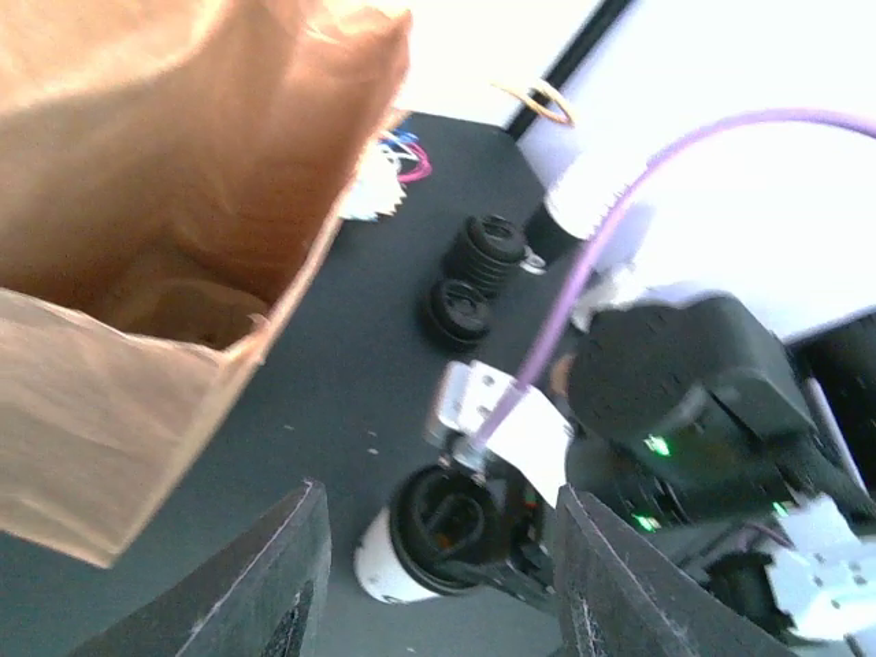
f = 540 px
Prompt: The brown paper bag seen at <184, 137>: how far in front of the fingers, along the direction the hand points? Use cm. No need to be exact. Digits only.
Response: 29

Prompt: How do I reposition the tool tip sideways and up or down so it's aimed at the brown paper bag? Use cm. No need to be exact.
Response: left by 17 / up by 4

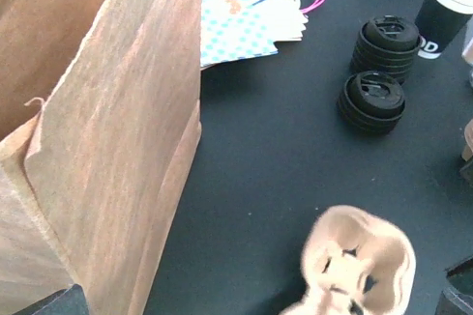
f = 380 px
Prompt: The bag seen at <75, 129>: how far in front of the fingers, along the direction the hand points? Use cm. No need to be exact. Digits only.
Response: 3

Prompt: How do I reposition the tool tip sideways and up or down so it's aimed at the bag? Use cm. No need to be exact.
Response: left by 5 / up by 4

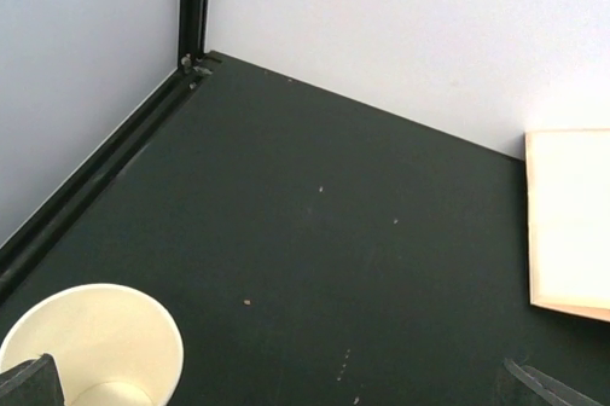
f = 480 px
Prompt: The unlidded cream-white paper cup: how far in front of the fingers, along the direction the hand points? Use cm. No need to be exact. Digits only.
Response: 16

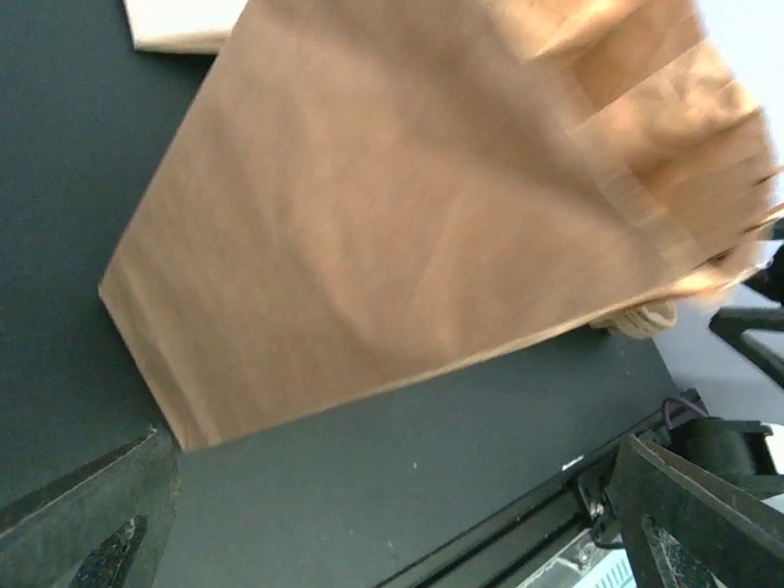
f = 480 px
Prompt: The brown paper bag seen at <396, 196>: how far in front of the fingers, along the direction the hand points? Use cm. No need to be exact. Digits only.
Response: 6

